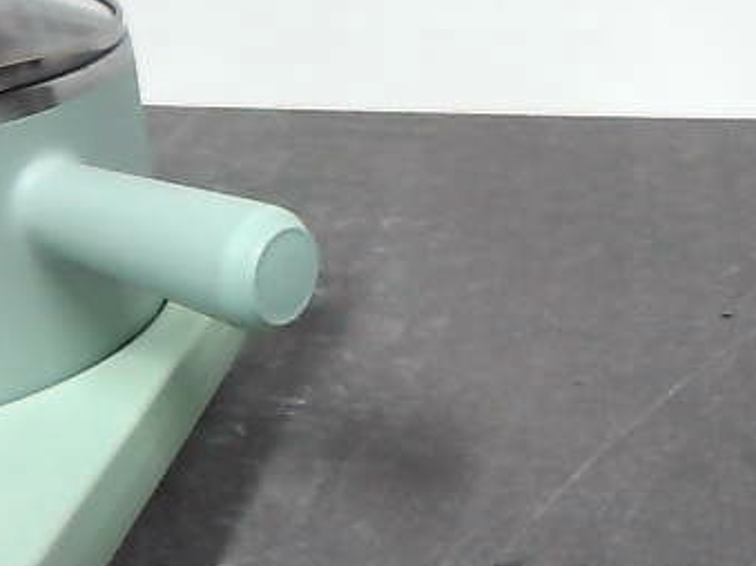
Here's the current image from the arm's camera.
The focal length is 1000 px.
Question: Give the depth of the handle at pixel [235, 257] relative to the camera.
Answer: 9.5 inches.

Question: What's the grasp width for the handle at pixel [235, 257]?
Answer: 1.1 inches.

